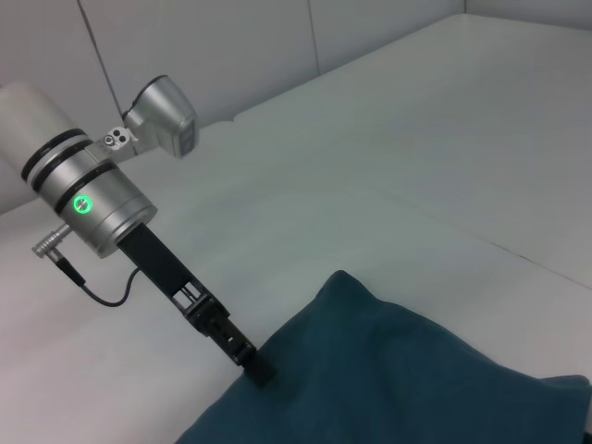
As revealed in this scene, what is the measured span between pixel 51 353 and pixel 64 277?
128mm

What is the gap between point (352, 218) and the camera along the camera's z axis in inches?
25.83

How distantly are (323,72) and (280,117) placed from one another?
0.181 m

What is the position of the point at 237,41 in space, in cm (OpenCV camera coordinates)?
(-10.6, -29.9, 92.5)

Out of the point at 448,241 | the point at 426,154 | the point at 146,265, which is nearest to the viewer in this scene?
the point at 146,265

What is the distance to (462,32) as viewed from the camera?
1102 mm

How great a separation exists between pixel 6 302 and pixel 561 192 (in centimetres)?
63.3

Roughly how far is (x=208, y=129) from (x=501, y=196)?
50.8cm

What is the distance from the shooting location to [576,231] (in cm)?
56.2

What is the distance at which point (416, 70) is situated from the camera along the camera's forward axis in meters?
0.988

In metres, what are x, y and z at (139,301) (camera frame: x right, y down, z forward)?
(-0.175, 0.084, 0.605)

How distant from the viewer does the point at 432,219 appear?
625mm

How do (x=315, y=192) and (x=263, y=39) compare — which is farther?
(x=263, y=39)

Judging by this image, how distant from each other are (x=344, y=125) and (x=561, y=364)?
51.8 centimetres

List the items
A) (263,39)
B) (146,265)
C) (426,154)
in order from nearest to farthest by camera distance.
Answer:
(146,265) → (426,154) → (263,39)

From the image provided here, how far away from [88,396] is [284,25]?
692 millimetres

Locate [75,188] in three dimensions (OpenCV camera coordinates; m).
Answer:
(-0.157, -0.024, 0.391)

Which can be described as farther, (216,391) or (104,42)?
(104,42)

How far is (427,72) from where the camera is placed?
96.9 cm

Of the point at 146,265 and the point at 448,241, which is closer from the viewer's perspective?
the point at 146,265

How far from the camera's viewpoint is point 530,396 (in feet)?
1.375

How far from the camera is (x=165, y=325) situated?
56.5 cm

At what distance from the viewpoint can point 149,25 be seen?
2.722 ft
